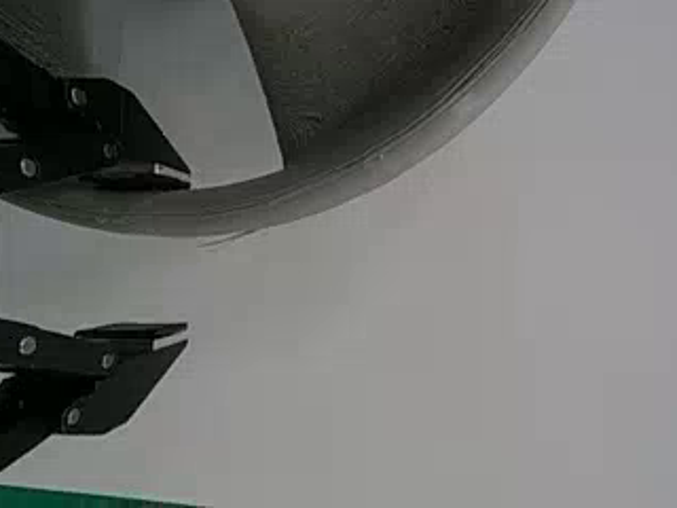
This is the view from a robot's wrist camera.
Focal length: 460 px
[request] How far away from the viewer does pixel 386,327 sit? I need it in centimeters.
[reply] About 22.2 cm.
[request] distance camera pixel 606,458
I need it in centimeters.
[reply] About 20.8 cm.
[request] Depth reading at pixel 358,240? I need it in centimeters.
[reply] About 22.1 cm.
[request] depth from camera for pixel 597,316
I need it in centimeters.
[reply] About 20.3 cm.
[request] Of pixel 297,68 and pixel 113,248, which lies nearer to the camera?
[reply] Pixel 297,68.
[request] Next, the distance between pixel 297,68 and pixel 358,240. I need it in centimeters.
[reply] About 9.3 cm.
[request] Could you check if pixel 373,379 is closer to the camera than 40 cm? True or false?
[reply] True.
